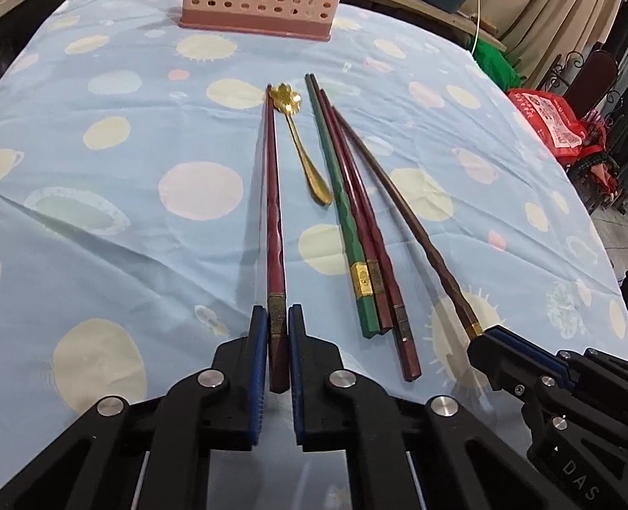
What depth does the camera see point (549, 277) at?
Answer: Roughly 230 mm
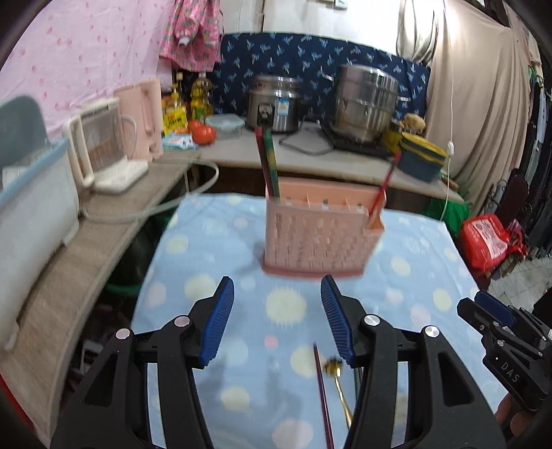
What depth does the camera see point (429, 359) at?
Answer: Roughly 48 mm
